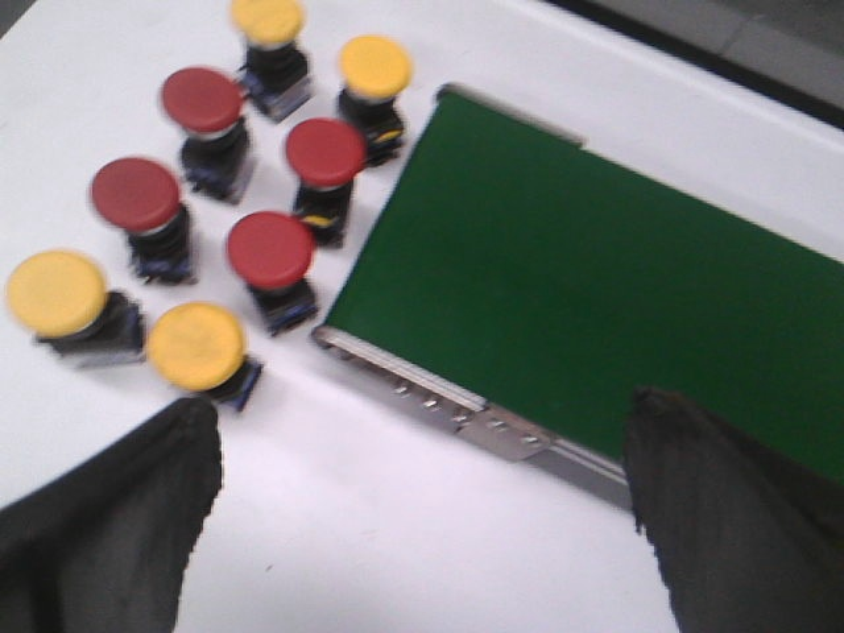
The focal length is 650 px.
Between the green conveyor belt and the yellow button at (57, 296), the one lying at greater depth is the green conveyor belt.
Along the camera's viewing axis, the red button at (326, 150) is 12 inches out.
